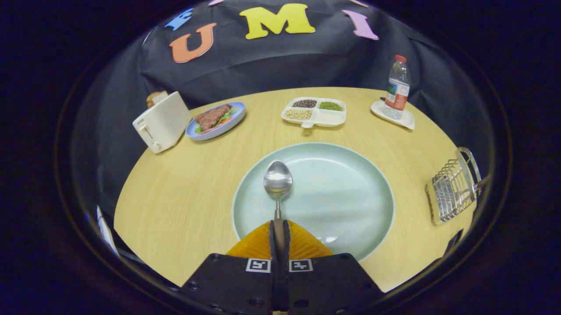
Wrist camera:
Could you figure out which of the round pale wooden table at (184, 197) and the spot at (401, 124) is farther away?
the spot at (401, 124)

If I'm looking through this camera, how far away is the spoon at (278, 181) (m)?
about 0.184 meters

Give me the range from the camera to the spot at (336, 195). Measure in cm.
about 17.6 centimeters

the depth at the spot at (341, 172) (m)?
about 0.201 meters

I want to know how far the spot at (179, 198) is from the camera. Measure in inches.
about 8.0 inches

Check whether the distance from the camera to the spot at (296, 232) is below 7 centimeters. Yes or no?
no

